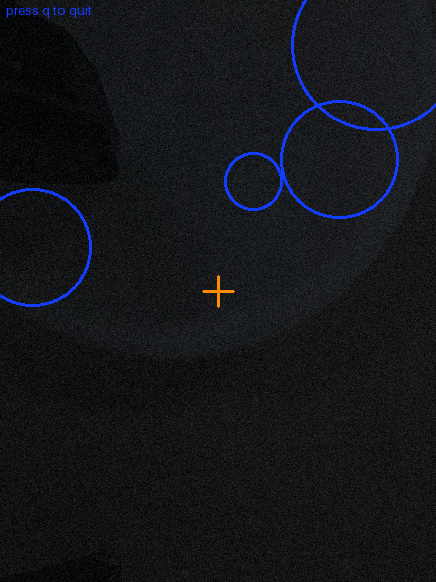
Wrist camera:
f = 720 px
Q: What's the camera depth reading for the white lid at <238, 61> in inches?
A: Depth: 3.9 inches.
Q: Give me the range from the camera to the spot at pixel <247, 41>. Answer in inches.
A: About 3.9 inches.
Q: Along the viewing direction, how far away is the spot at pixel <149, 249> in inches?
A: Close to 3.9 inches.
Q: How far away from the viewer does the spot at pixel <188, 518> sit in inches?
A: The camera is 3.9 inches from the spot at pixel <188, 518>.
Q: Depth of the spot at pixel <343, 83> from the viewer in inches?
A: Around 3.9 inches.
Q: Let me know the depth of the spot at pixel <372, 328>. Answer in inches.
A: It's 3.9 inches away.
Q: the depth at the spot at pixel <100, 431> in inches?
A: I'd say 3.8 inches.
